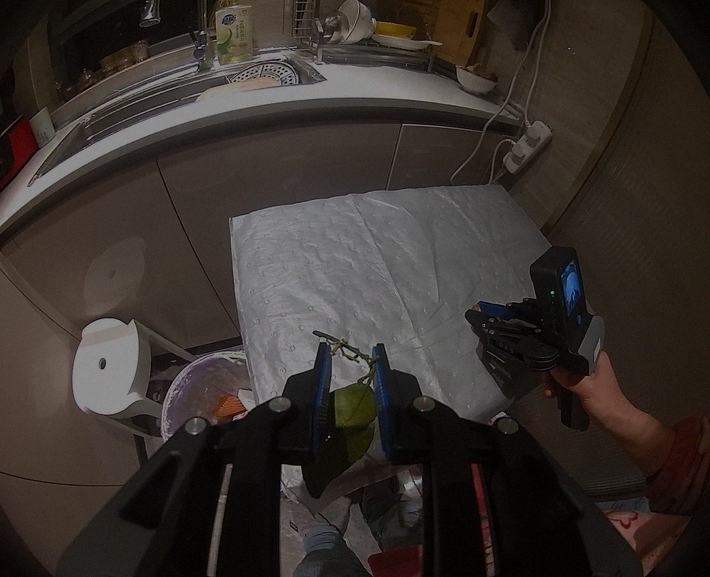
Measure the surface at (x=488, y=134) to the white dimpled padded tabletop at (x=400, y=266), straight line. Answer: 44.5 centimeters
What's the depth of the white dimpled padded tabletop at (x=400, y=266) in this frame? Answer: 37.9 centimeters
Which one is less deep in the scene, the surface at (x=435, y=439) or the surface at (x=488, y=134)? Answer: the surface at (x=435, y=439)
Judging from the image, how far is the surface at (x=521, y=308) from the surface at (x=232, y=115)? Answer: 49.5 centimeters
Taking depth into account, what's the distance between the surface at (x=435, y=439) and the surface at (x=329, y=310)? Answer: 27.3 centimeters
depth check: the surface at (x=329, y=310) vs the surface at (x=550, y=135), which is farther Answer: the surface at (x=550, y=135)
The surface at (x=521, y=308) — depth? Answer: 30.0 centimeters
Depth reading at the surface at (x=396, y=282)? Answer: 36.4 centimeters
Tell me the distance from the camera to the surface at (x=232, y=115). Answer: 33.0 centimeters
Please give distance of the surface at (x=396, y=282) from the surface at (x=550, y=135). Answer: 52.8 centimeters
